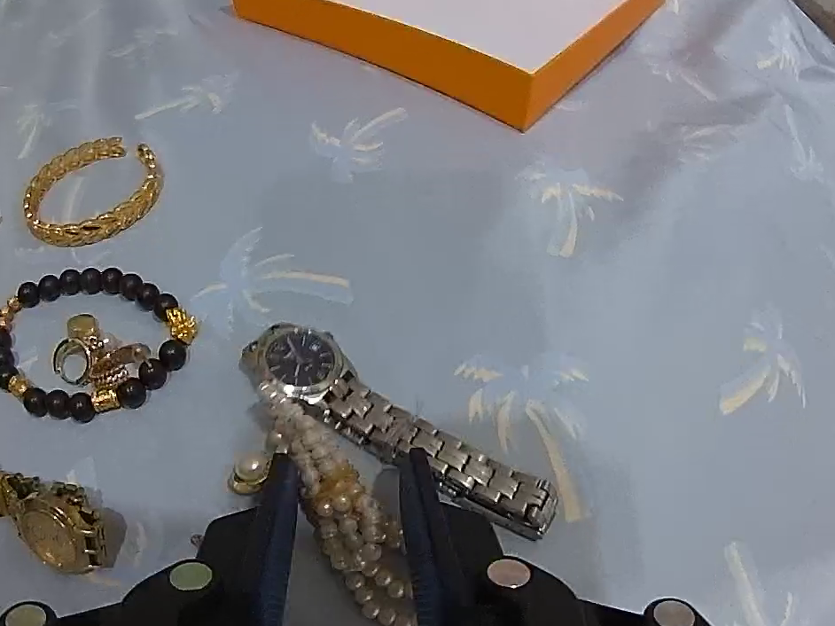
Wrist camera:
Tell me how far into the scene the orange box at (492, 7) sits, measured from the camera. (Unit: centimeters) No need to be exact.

It's 29 centimeters away.

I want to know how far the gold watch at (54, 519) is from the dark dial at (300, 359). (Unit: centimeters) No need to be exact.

My estimate is 8 centimeters.

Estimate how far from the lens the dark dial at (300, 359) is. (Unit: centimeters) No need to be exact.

Depth: 15 centimeters.

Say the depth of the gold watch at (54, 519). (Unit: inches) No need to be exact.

I'd say 4 inches.

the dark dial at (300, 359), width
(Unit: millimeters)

Approximately 19 millimeters.

